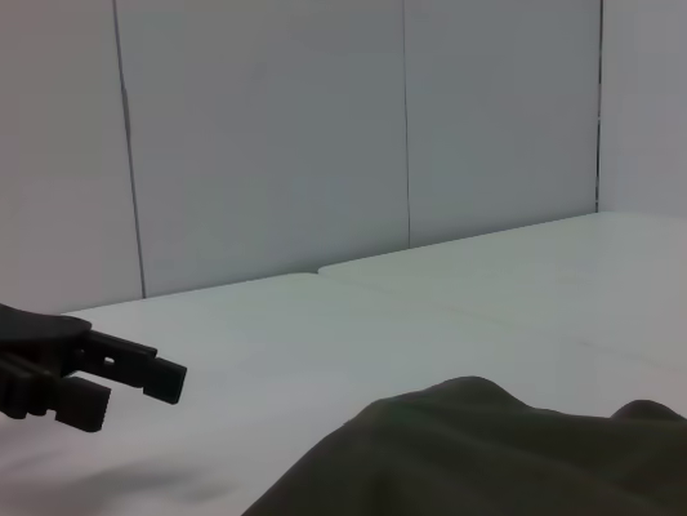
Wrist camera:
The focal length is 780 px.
Operator: How long would a straight line from the surface at (35, 463) to the surface at (168, 97) be in millimetres? A rough figure will do. Digits only.
Robot: 498
Operator: Judging from the image, how far is the surface at (364, 30) from the surface at (681, 227) in millimetres? A rough figure will do. Digits only.
Robot: 547
Operator: depth of the surface at (364, 30)
Answer in millimetres. A rough figure will do. Digits only.
Robot: 1011
Operator: what depth is the surface at (261, 163) at
Answer in millimetres. A rough figure will do. Digits only.
Robot: 954
Operator: What's the straight distance from the surface at (61, 67) over to the surface at (53, 468) in millimetres? A rough figure will do. Digits only.
Robot: 478
